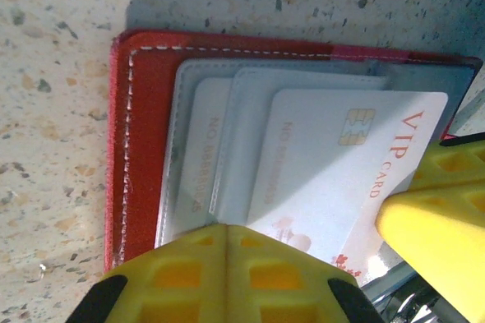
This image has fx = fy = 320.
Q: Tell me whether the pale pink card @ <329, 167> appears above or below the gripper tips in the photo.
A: above
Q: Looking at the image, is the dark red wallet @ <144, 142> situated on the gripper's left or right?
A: left
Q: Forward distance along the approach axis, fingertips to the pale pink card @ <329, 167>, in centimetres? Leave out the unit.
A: 1.0
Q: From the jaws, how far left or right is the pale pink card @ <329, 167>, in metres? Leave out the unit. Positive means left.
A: -0.029
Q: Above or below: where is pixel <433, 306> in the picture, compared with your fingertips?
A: below
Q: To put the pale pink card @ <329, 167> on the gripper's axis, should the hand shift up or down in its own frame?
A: up
